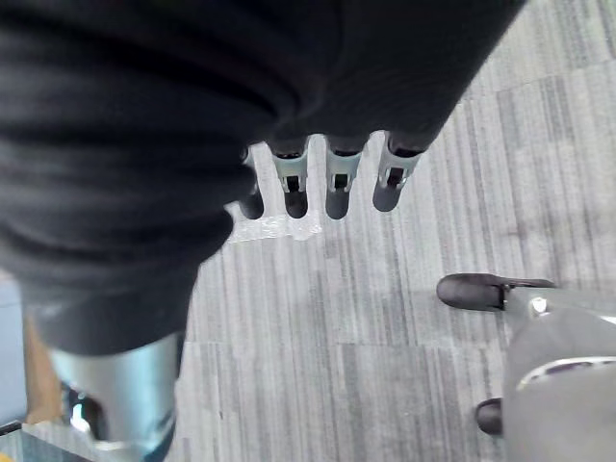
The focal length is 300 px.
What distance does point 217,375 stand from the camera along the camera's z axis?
0.90 m

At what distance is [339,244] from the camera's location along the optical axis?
0.66 meters

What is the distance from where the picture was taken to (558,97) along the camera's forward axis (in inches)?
19.76

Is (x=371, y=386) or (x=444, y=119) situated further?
(x=371, y=386)

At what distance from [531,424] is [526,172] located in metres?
0.49

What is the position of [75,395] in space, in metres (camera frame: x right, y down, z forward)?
(-0.050, 0.034, 0.070)

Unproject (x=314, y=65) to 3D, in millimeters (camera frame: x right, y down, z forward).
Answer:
(4, -37, 62)

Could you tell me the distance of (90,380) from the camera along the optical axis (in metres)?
0.07

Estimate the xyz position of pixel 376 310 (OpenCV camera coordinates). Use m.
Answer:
(0.172, 0.132, 0.630)

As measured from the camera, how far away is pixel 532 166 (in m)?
0.52

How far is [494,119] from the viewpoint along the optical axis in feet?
1.77

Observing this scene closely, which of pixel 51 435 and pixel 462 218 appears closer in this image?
pixel 462 218

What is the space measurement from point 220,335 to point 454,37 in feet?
2.92

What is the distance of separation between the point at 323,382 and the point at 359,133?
2.300 ft

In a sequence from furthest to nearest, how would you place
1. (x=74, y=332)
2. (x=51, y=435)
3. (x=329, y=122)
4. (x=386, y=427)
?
(x=51, y=435)
(x=386, y=427)
(x=329, y=122)
(x=74, y=332)

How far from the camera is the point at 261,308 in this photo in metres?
0.78

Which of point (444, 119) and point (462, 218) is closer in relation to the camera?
point (444, 119)

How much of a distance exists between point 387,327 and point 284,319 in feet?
0.81

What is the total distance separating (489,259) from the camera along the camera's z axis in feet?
1.78

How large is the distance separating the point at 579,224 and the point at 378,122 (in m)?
0.59

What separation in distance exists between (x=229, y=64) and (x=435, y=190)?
1.954 feet

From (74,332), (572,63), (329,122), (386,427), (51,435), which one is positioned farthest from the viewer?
(51,435)

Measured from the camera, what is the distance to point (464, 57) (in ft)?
0.23
